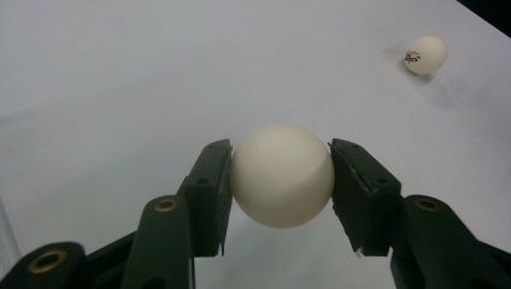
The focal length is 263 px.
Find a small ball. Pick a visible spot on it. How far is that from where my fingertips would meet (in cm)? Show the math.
Where the fingertips would meet: pixel (277, 161), depth ≈ 11.4 cm
Small ball: pixel (425, 54), depth ≈ 26.7 cm
Forward = object depth − fingertip depth = 26.7 − 11.4 = 15.3 cm
Right of the fingertips ≈ 16.6 cm
Down from the fingertips ≈ -10.0 cm
Straight-line distance = √(forward² + right² + down²) = √(15.3² + 16.6² + (-10.0)²) = 24.7 cm
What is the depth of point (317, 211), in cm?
9.0
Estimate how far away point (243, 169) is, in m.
0.091
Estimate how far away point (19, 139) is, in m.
0.172
